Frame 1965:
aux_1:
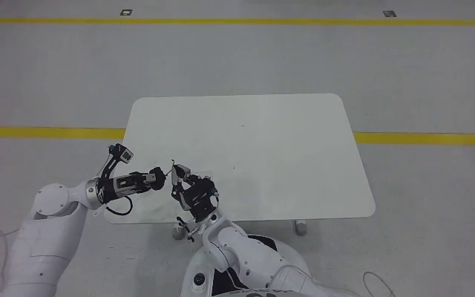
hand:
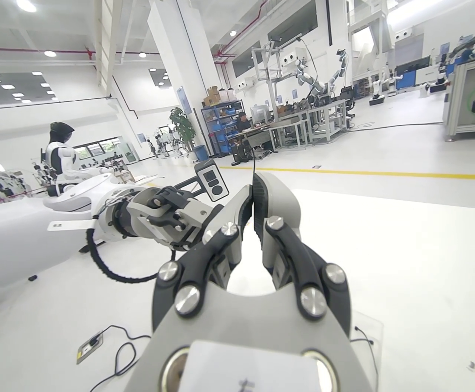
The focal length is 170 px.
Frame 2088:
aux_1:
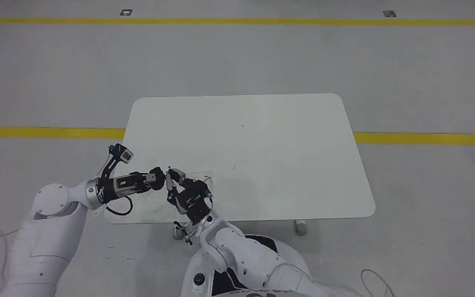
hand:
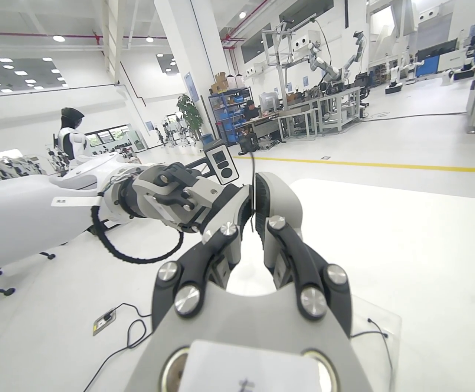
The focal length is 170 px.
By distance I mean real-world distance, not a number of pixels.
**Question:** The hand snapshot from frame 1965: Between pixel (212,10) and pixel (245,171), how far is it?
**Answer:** 5.48 meters

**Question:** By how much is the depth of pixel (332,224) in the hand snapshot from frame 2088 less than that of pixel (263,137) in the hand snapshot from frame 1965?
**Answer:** 3.93 meters

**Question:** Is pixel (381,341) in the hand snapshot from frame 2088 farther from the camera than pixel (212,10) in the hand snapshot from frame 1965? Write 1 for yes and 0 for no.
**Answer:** 0

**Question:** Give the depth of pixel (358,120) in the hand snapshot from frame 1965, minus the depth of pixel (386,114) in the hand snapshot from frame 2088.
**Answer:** 0.88 meters

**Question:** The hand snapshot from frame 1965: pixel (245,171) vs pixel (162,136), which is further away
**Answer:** pixel (162,136)

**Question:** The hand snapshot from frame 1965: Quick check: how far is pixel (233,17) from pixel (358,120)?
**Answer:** 5.19 meters

